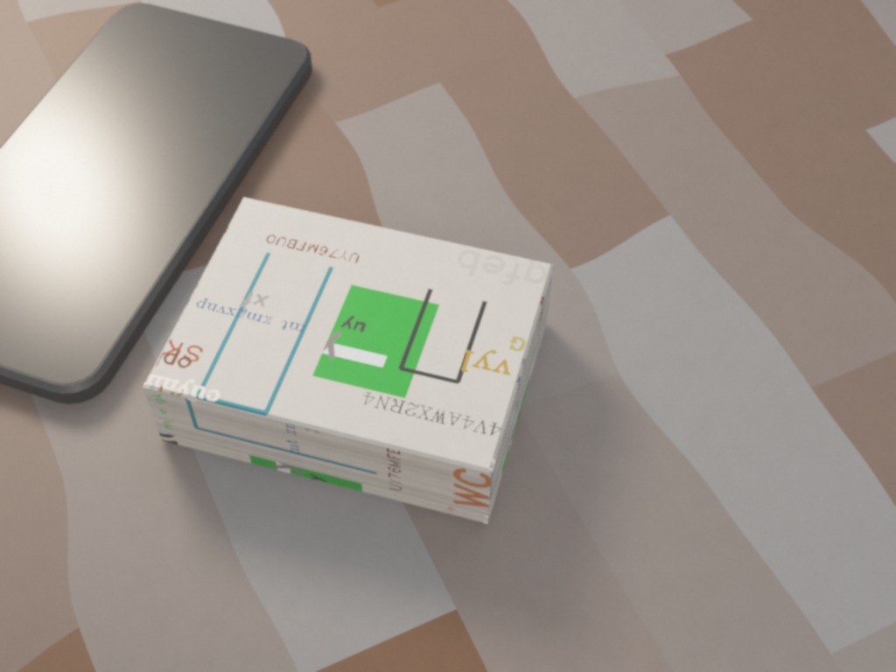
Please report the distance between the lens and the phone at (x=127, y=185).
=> About 350 millimetres.
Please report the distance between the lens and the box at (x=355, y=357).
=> About 290 millimetres.
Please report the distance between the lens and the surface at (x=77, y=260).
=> About 332 millimetres.
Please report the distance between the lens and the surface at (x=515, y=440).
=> About 307 millimetres.
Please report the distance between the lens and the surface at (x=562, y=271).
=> About 342 millimetres.
